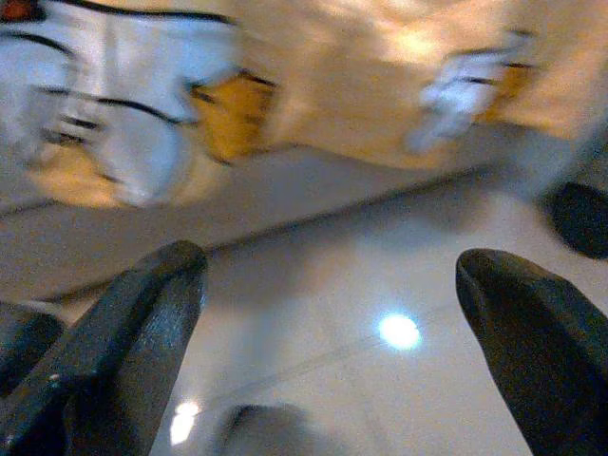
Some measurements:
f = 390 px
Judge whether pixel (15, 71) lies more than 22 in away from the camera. nope
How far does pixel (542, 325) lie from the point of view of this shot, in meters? 0.068 m
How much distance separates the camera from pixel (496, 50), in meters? 0.449 m
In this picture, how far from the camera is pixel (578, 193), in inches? 32.4 in
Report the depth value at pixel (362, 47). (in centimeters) 36.7 cm
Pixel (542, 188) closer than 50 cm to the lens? nope
